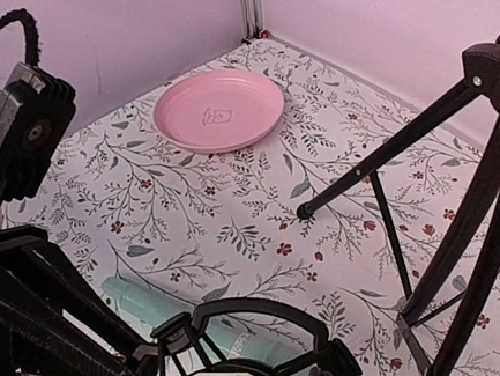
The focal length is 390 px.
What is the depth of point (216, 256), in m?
0.44
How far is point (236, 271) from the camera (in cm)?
42.0
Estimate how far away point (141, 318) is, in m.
0.38
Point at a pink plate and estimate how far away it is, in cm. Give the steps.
Pixel: (213, 112)
Edge pixels: (154, 111), (282, 111)
Apparent size = 282 - 154 = 128 px
Physical size: about 19.6 cm
Depth = focal length * physical size / apparent size = 390 * 19.6 / 128 = 59.7 cm
